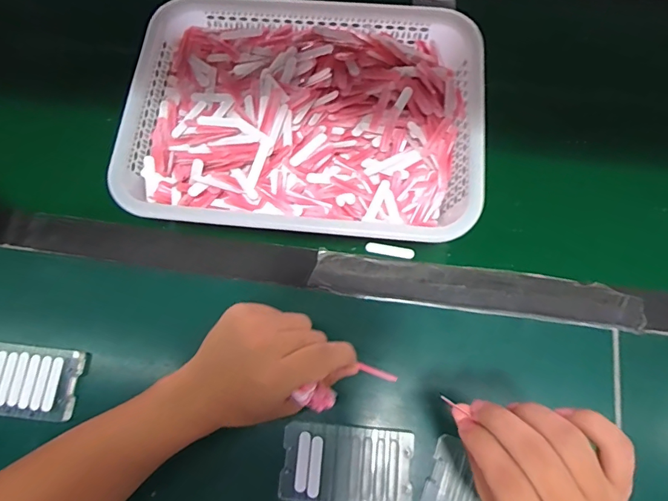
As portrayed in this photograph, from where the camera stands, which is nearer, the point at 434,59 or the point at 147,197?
the point at 147,197

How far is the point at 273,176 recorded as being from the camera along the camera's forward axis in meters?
0.462

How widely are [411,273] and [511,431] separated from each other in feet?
0.750

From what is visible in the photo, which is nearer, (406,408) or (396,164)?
(406,408)

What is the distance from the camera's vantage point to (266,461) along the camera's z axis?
0.443 meters

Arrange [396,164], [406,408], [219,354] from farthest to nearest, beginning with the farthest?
[396,164] → [406,408] → [219,354]

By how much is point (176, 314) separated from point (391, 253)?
0.259 m

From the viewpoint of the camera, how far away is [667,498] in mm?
452

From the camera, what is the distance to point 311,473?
416 mm

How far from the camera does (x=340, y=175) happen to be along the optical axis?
483 millimetres

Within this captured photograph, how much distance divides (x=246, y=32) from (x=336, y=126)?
0.526ft

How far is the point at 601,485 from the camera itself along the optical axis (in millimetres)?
248

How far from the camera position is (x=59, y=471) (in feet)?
1.150

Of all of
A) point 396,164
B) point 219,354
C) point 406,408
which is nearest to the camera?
point 219,354

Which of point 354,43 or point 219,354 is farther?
point 354,43

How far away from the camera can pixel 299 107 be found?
0.470 metres

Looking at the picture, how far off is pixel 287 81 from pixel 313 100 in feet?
0.131

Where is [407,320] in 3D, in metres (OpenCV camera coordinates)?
(0.075, 0.071, 0.460)

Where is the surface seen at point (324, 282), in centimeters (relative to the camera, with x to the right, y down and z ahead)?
(-1.1, 3.4, 47.6)

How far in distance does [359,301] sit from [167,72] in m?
0.332

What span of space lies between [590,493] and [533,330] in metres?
0.233

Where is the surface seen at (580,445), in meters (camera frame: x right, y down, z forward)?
(0.137, 0.108, 0.251)

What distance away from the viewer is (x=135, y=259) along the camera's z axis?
499mm
